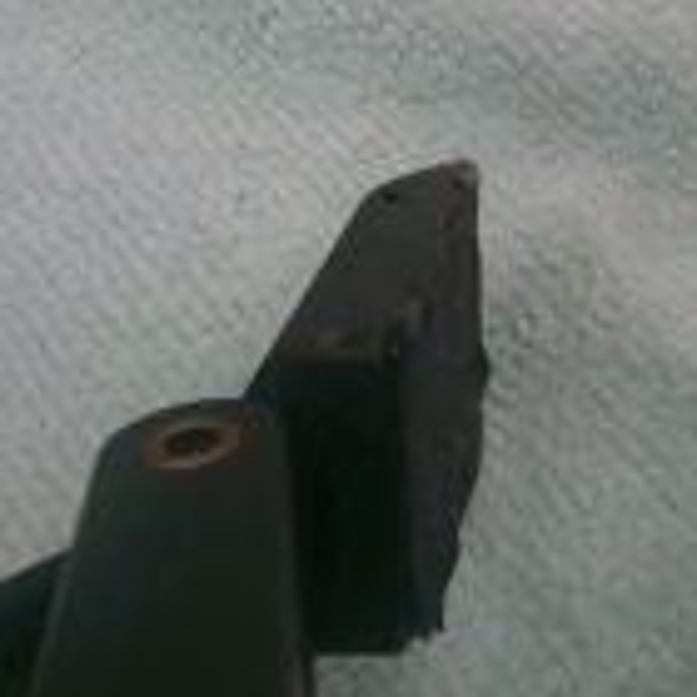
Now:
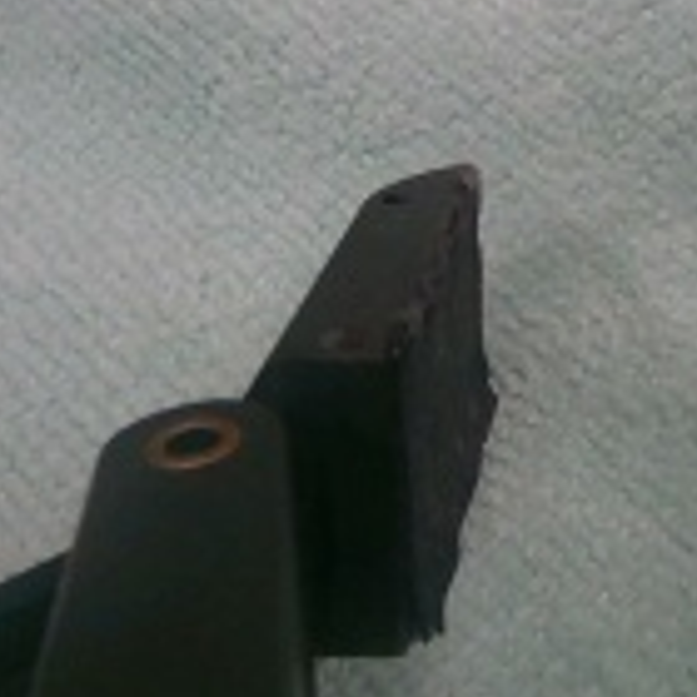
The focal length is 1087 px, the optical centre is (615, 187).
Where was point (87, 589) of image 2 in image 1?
on the gripper
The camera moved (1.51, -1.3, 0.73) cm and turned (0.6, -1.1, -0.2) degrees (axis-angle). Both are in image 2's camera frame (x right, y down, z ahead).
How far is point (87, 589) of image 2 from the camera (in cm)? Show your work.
Same point in image 1: it moves with the camera, so can't triangulate
Depth by eye: about 5.3 cm
